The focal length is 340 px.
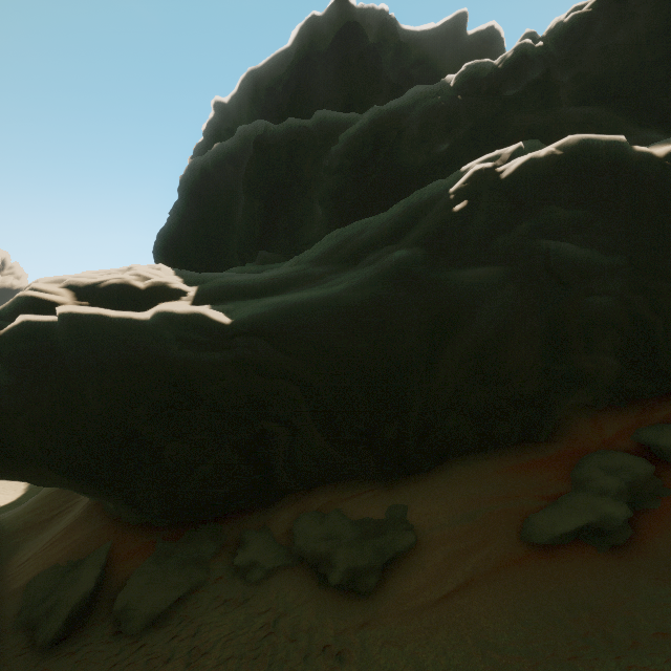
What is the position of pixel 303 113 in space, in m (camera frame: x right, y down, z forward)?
(-3.94, -27.33, 41.34)

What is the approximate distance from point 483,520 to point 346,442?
403cm

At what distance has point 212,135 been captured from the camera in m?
51.1

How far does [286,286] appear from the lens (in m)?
12.7

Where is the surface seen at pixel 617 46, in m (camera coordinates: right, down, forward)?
(15.02, -15.42, 17.91)

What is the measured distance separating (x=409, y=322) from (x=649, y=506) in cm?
717

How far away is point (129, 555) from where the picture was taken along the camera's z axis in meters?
10.6

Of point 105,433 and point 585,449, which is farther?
point 105,433

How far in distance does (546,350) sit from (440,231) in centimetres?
492

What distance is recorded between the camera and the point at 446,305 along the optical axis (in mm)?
8914

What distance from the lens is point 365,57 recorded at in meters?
41.1

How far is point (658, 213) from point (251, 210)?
24256 millimetres

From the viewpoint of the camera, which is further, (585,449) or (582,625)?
(585,449)

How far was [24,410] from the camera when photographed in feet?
32.6

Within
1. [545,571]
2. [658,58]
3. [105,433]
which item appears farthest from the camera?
[658,58]

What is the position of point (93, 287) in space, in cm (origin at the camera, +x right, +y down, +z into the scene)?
(-896, -177, 1244)

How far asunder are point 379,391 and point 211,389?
499 centimetres

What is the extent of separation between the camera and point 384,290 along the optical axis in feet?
29.6

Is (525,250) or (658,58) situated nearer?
(525,250)

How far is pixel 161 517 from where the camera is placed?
35.6 feet

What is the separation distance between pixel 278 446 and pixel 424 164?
18616mm

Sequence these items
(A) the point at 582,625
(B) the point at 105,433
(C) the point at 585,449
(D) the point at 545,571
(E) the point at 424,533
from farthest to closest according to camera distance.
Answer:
(B) the point at 105,433
(C) the point at 585,449
(E) the point at 424,533
(D) the point at 545,571
(A) the point at 582,625

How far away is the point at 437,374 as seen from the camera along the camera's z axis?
917cm
